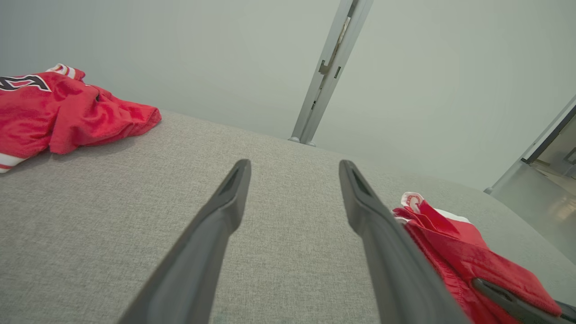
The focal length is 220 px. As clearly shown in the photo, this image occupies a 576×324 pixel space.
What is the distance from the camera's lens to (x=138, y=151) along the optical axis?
0.27 meters

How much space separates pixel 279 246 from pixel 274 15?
22.25 inches

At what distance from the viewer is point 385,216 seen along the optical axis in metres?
0.07

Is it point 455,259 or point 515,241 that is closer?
point 455,259

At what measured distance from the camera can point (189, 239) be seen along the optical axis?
0.06m

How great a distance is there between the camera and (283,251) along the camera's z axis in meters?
0.21

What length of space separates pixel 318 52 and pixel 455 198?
0.50 metres

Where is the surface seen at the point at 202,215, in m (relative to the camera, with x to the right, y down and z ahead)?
(-0.028, 0.020, 0.072)

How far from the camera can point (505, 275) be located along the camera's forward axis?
0.584ft

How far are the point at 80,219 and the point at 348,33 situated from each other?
0.67 metres

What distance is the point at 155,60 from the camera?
58.5 centimetres

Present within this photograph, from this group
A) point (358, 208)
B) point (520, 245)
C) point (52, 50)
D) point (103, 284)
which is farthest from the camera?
point (52, 50)

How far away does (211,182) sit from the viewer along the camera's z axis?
0.26 metres

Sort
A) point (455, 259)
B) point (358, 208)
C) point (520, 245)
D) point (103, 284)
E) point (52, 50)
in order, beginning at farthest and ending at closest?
point (52, 50), point (520, 245), point (455, 259), point (103, 284), point (358, 208)

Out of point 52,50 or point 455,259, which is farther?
point 52,50

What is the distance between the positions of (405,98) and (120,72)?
0.87 meters

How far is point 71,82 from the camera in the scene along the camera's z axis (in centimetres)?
23.5

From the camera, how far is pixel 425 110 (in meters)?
0.75

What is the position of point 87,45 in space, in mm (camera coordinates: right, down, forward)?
(-526, -288, 545)

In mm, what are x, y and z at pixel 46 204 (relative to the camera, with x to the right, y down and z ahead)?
(-210, 44, 179)

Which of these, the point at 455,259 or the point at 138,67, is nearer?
the point at 455,259

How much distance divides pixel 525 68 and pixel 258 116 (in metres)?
0.93

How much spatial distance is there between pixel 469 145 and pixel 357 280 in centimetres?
93.1
